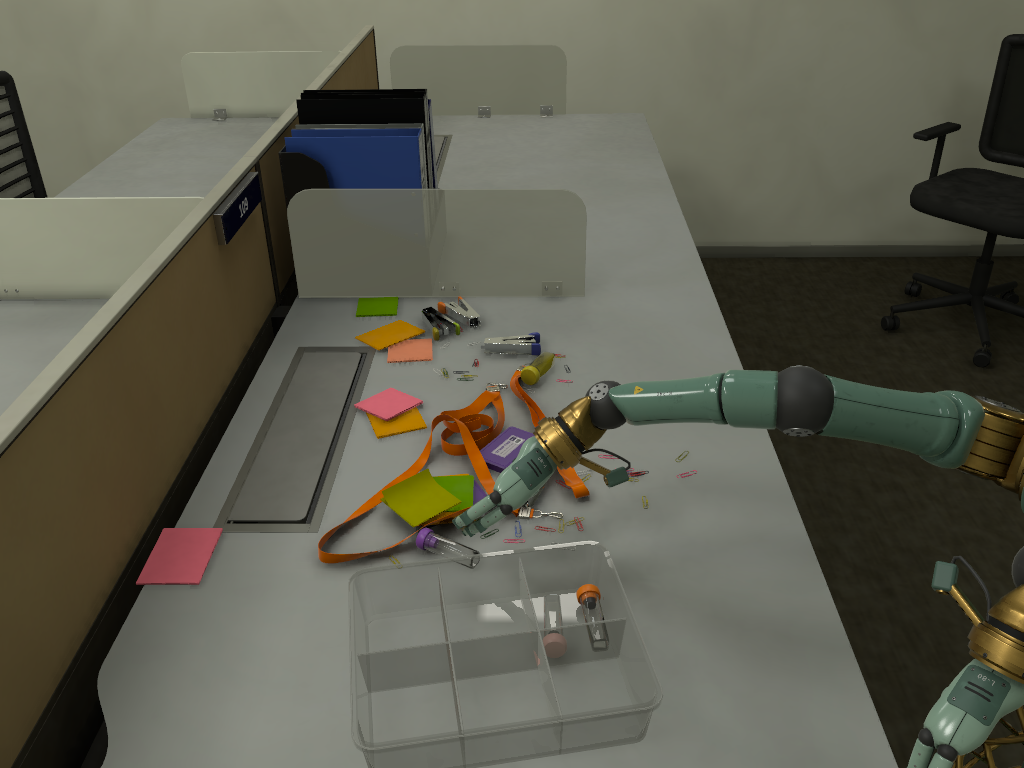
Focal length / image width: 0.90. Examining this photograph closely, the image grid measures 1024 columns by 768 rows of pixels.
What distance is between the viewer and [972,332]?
128.16 inches

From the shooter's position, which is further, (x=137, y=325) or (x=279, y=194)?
(x=279, y=194)

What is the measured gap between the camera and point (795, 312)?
3414mm

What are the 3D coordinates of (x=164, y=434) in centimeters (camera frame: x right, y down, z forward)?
(-48.0, 7.0, 128.0)

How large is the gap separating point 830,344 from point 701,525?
2.200 metres

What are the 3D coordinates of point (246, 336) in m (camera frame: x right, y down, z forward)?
(-0.470, -0.084, 1.640)

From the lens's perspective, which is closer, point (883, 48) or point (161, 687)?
point (161, 687)

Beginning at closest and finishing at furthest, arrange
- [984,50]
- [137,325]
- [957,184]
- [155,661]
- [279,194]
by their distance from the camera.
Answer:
1. [155,661]
2. [137,325]
3. [279,194]
4. [957,184]
5. [984,50]

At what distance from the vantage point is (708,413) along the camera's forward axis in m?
0.974

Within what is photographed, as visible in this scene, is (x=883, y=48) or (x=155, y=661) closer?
(x=155, y=661)

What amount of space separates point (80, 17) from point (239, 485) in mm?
2919

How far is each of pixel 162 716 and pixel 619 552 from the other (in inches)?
21.53

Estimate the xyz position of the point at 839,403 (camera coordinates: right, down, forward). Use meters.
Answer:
(0.333, 0.020, 0.941)

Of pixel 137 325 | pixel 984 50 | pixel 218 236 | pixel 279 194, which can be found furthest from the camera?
pixel 984 50

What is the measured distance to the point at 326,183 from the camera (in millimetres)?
1701

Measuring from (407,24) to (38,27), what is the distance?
139.0cm

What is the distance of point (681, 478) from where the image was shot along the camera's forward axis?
128.1cm

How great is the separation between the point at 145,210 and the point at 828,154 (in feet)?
9.132

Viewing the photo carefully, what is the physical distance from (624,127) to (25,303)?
177.6 cm

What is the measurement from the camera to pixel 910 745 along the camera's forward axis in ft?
5.852

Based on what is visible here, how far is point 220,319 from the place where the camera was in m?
1.506

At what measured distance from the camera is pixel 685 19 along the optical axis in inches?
134.19

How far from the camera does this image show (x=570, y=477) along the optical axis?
1283 mm
